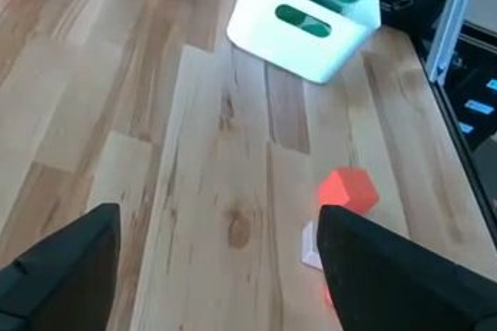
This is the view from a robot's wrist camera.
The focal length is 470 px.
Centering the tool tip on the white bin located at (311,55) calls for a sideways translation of 0.12 m to the right.
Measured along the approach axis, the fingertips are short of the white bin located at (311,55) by 0.38 m.
